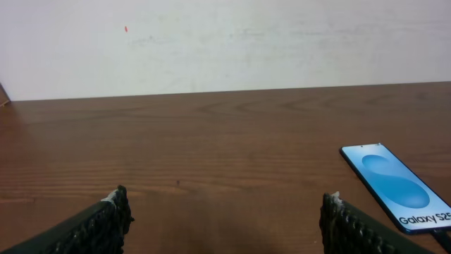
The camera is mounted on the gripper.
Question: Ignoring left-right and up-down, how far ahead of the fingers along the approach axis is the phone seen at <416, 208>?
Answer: The phone seen at <416, 208> is 133 millimeters ahead.

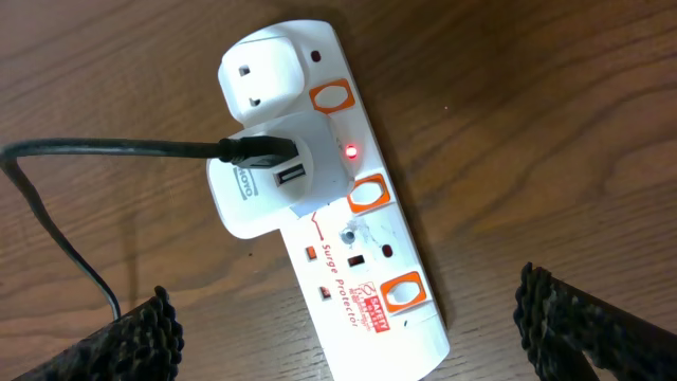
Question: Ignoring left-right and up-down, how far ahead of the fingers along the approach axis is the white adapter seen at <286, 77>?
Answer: The white adapter seen at <286, 77> is 117 millimeters ahead.

